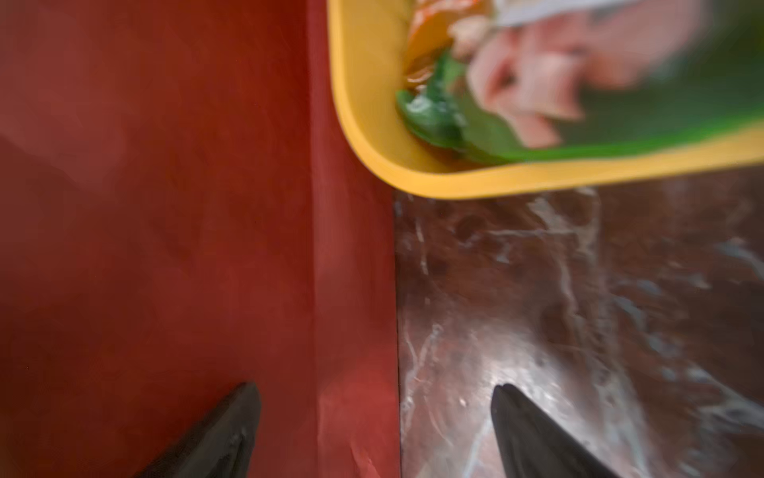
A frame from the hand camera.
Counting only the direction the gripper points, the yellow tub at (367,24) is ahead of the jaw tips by 0.066 metres.
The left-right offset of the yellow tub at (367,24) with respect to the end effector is 0.003 metres to the left.
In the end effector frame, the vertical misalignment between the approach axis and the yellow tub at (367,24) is 0.112 metres up.
